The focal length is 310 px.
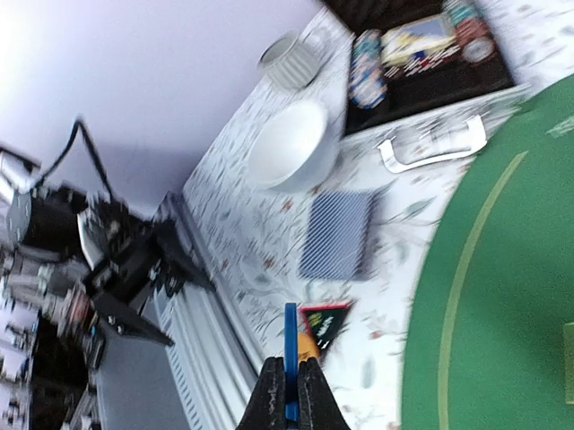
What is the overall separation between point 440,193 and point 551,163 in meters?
0.10

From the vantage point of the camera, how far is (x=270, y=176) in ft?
1.26

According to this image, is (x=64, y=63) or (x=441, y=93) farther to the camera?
(x=64, y=63)

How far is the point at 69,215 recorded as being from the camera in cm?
25.0

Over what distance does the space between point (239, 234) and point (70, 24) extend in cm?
55.3

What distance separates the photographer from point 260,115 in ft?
1.81

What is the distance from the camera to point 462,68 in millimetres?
267

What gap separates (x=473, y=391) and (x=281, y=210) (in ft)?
0.96

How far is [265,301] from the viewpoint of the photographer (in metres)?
0.34

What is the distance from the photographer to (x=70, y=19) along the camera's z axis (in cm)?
41.9

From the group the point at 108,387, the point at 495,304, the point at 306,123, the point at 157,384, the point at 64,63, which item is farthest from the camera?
the point at 108,387

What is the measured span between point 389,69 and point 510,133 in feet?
0.56

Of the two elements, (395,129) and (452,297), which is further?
(395,129)

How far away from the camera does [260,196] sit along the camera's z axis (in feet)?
1.41

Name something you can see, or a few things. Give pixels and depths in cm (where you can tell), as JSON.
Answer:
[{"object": "blue marker disc", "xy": [289, 350]}, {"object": "bowl", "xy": [289, 148], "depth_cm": 38.4}, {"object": "triangle", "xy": [325, 323], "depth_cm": 26.4}, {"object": "case", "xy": [421, 67], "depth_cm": 30.3}, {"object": "card deck", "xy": [340, 233], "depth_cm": 27.5}]

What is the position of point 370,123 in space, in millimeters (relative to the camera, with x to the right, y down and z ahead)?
(86, -95, 304)

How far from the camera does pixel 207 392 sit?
328 millimetres

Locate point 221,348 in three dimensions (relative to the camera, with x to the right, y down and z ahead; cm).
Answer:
(-8.2, 16.8, 34.7)
